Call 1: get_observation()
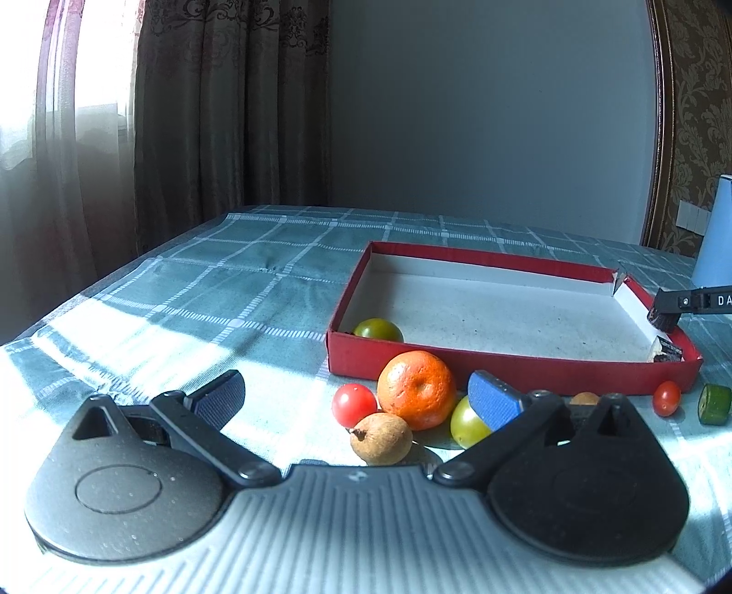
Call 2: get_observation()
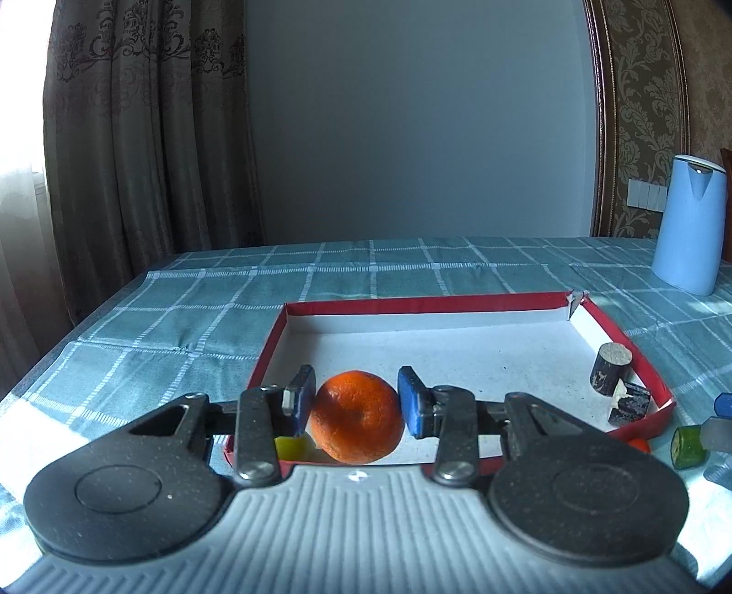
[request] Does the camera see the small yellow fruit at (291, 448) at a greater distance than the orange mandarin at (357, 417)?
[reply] yes
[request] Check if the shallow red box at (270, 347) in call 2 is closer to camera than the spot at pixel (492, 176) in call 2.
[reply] yes
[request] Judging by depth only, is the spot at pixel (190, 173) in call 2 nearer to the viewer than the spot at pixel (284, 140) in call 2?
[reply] yes
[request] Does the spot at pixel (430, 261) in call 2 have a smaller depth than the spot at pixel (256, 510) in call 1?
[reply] no
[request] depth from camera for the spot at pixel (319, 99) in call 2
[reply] approximately 110 centimetres
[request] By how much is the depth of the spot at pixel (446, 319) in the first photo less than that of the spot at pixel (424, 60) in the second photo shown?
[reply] 67 centimetres
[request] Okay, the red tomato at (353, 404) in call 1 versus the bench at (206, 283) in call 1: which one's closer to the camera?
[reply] the red tomato
